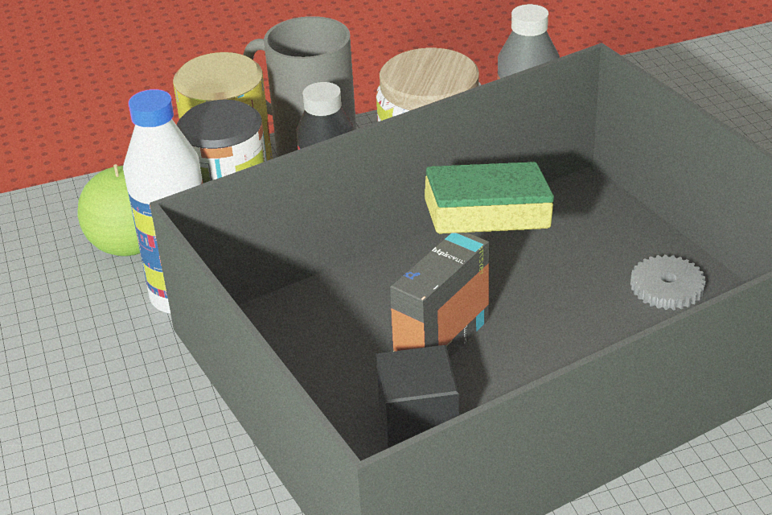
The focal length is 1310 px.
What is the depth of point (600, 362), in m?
0.788
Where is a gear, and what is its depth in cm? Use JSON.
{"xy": [663, 291], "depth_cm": 99.5}
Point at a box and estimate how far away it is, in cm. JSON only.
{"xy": [442, 295], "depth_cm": 91.6}
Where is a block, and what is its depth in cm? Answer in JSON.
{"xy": [416, 391], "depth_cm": 86.6}
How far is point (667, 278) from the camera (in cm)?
101.7
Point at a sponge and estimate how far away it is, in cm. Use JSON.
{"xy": [488, 197], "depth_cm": 94.0}
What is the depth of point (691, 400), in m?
0.864
